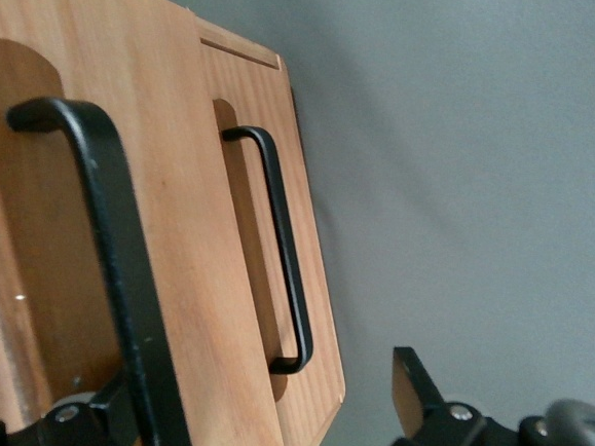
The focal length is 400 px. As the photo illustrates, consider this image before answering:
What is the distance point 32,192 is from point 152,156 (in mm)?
52

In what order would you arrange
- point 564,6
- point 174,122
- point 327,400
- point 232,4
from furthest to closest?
point 232,4 > point 327,400 > point 564,6 > point 174,122

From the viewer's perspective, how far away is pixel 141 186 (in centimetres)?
16.0

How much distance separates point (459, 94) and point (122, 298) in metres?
0.30

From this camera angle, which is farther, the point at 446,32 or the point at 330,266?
the point at 330,266

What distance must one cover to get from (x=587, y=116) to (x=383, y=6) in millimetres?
178

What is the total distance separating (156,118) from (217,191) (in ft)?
0.16

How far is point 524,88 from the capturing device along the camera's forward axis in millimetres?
296

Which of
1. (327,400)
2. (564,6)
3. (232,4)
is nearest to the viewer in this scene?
(564,6)

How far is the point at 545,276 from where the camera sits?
1.033 feet

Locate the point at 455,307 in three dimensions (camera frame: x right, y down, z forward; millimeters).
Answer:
(139, 75, 349)

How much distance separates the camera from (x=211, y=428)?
17.7 cm

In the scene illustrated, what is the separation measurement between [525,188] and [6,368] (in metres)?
0.34

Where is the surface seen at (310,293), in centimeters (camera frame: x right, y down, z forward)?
(1.2, 6.2, 35.2)

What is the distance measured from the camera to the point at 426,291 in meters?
0.36

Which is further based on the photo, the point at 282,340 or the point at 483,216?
the point at 483,216

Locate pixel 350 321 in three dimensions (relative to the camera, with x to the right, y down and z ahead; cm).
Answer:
(5.3, 9.7, 39.4)

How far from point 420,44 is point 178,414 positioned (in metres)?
0.32

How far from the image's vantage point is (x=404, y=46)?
0.33 meters

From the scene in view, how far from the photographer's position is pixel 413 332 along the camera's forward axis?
0.37 m

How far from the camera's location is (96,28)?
15.1 centimetres

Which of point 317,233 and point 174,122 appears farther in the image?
point 317,233

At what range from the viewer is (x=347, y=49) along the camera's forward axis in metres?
0.34
